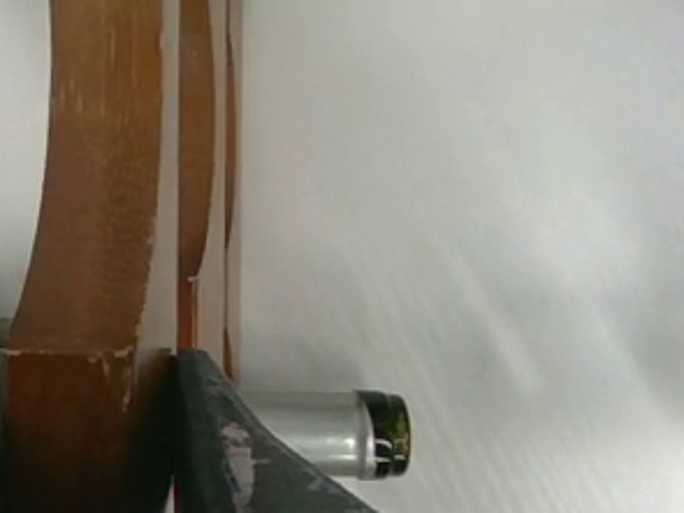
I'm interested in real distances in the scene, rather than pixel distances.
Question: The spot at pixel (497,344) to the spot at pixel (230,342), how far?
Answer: ~9.3 centimetres

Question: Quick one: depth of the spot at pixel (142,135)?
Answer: ~11.7 centimetres

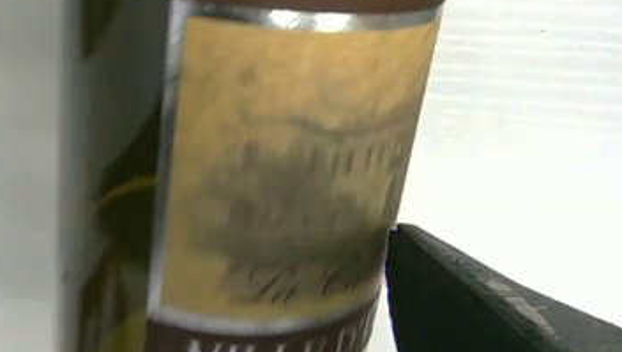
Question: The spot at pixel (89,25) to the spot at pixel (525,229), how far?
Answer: ~20.2 centimetres

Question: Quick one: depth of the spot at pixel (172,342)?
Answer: ~13.5 centimetres

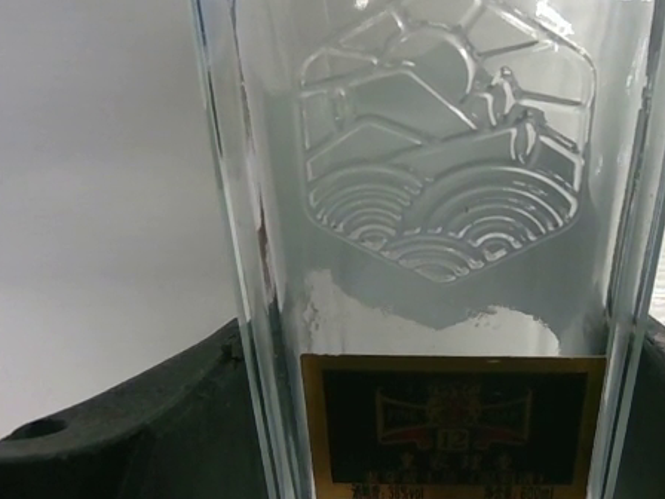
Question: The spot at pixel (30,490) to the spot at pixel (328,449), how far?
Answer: ~4.9 centimetres

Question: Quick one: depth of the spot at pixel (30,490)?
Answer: ~5.6 centimetres

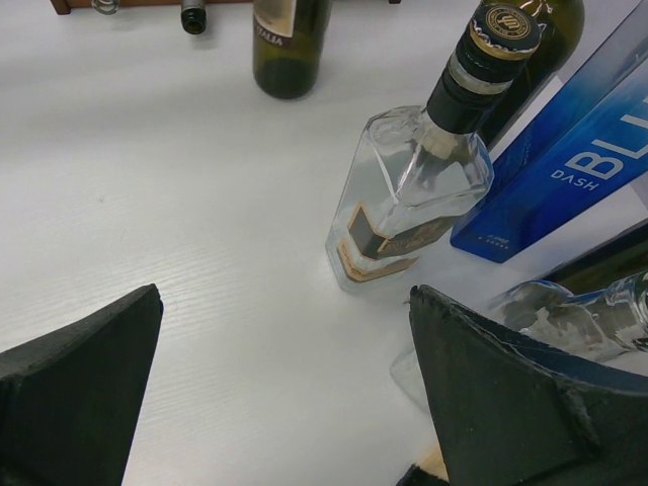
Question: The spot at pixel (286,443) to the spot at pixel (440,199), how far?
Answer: ~24.3 centimetres

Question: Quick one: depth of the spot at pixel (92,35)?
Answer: ~49.5 centimetres

